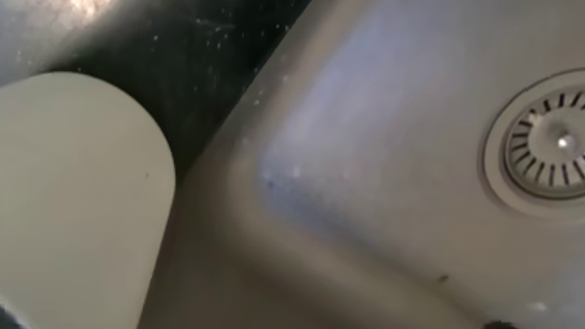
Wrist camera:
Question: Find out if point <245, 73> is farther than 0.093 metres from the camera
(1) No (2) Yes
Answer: 2

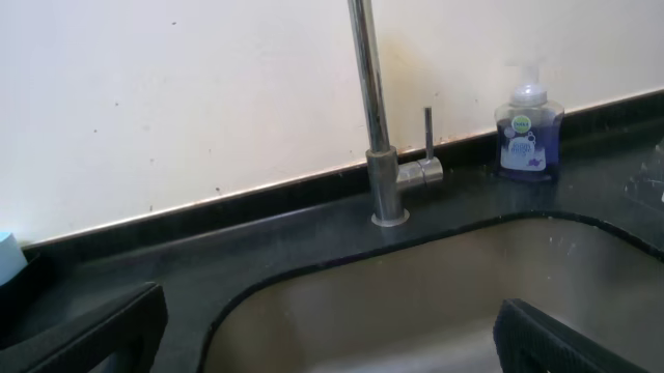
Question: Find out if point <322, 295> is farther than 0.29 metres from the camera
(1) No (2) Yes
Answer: 2

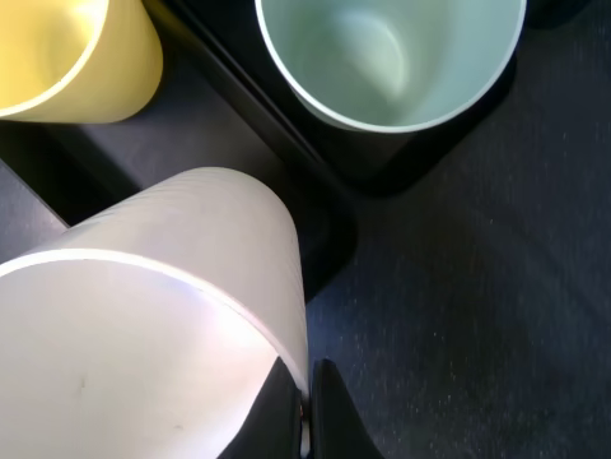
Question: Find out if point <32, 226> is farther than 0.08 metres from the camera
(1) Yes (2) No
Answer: 1

